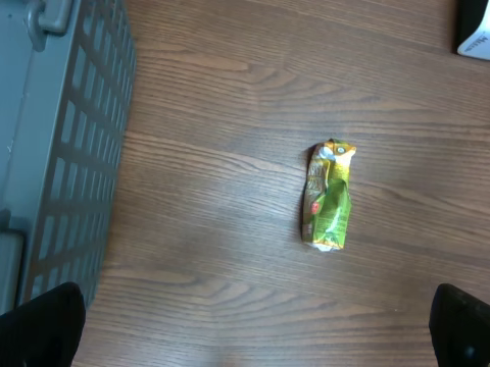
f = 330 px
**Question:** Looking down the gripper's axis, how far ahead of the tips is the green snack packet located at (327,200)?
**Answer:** Around 27.5 cm forward.

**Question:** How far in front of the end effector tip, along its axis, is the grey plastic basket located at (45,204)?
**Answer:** Close to 8.9 cm.

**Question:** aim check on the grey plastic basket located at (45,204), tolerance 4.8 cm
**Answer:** No.

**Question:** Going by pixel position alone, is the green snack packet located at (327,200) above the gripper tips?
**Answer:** Yes.

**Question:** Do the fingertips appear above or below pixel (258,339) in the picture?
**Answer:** The fingertips appear above pixel (258,339) in the picture.

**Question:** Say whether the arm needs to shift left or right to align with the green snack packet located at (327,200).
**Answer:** Looks like right.

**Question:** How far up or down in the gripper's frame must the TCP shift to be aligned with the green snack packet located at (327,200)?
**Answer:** The gripper should go 11.8 cm down.

